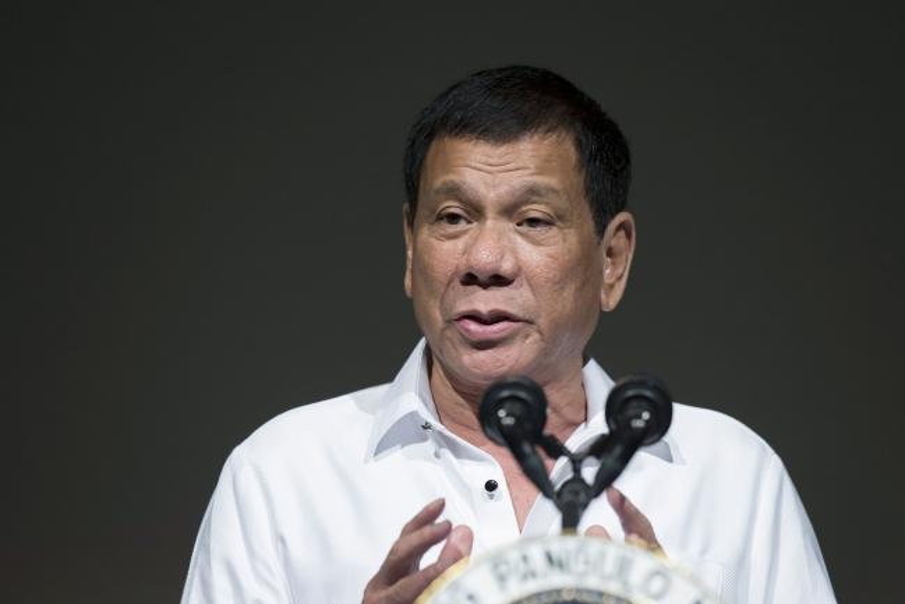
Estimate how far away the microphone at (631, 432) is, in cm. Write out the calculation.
Edge pixels: (631, 377), (595, 497)
True span parallel to the image plane ~ 8.3 cm
Apparent span = sqrt((631 - 595)**2 + (497 - 377)**2) = 125 px
Focal length ~ 9290 px
Distance from the camera = focal length * true span / apparent span = 9290 * 8.3 / 125 = 616.9 cm
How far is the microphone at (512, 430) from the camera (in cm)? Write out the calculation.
Edge pixels: (531, 380), (542, 493)
True span parallel to the image plane ~ 7.5 cm
Apparent span = sqrt((542 - 531)**2 + (493 - 380)**2) = 114 px
Distance from the camera = focal length * true span / apparent span = 9290 * 7.5 / 114 = 611.2 cm
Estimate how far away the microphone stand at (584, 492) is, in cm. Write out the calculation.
Edge pixels: (516, 446), (642, 446)
True span parallel to the image plane ~ 8.4 cm
Apparent span = 642 - 516 = 126 px
Distance from the camera = focal length * true span / apparent span = 9290 * 8.4 / 126 = 619.3 cm
